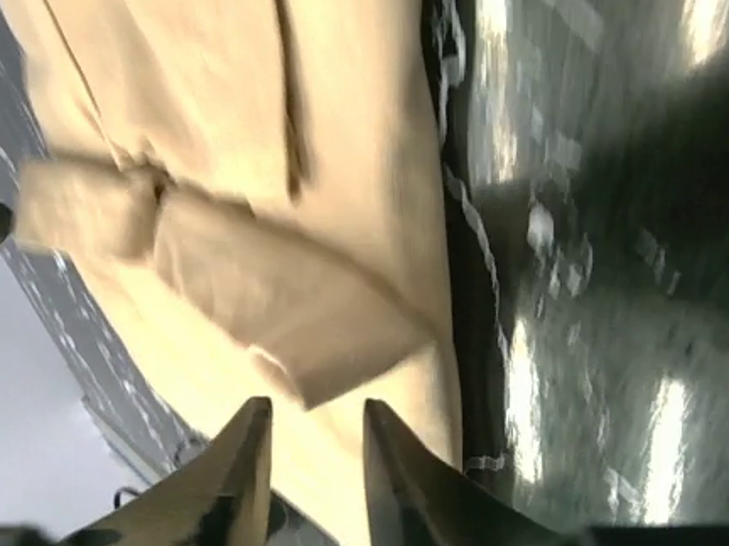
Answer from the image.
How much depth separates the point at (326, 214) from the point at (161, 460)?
Approx. 47.2 centimeters.
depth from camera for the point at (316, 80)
Approx. 15.3 centimeters.
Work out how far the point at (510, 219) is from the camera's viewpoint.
Approx. 14.2 centimeters.
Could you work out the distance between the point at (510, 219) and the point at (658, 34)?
Approx. 4.8 centimeters.
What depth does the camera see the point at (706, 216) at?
Approx. 11.1 centimeters.
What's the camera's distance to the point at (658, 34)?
Approx. 10.3 centimeters.
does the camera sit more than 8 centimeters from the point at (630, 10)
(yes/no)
Yes.
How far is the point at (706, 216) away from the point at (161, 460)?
Approx. 62.8 centimeters.
